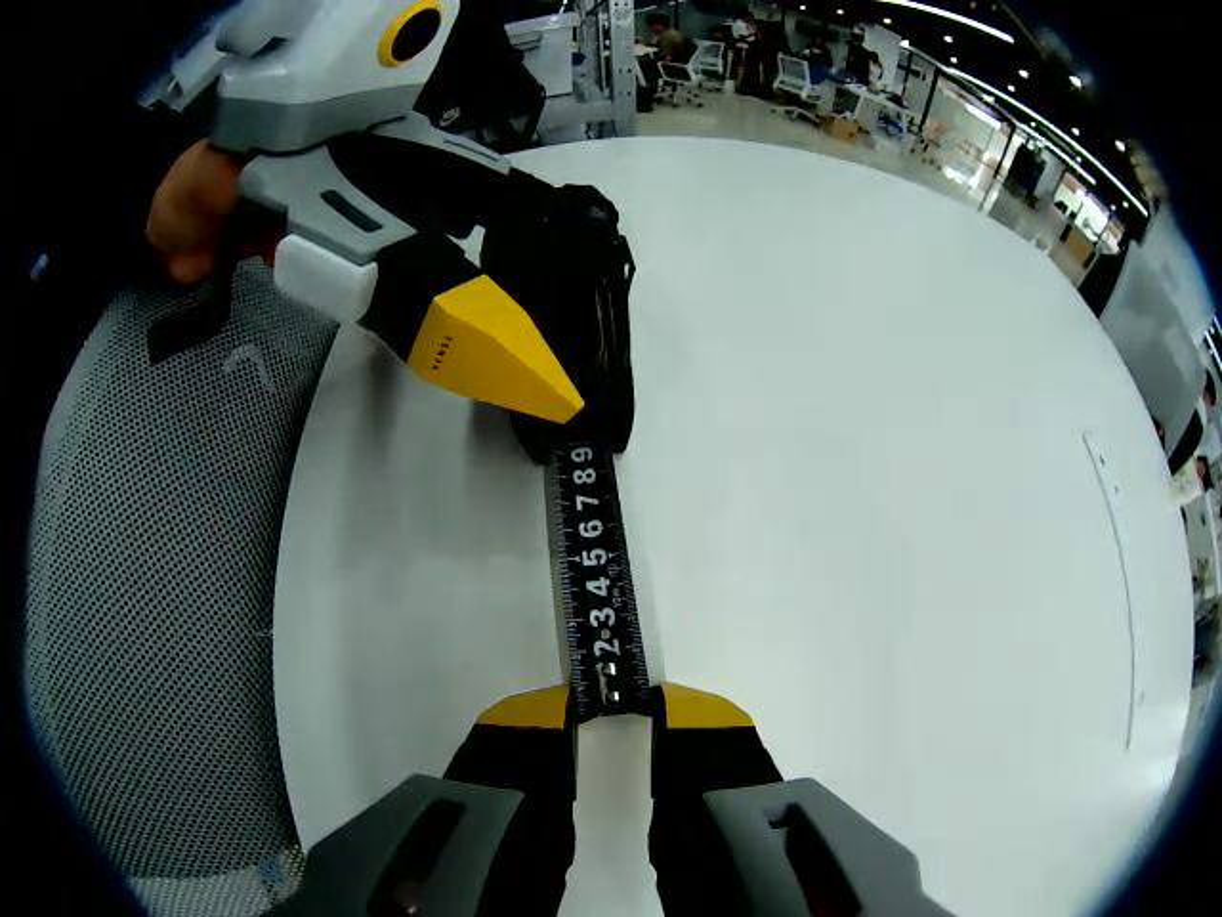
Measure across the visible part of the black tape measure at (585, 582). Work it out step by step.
Real size ≈ 2.3 cm
Edges: (556, 587), (630, 575)
Size in the image = √((630 − 556)² + (587 − 575)²) = 75 px
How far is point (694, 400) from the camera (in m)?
0.170
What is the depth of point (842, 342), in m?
0.184
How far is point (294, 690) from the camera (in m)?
0.122
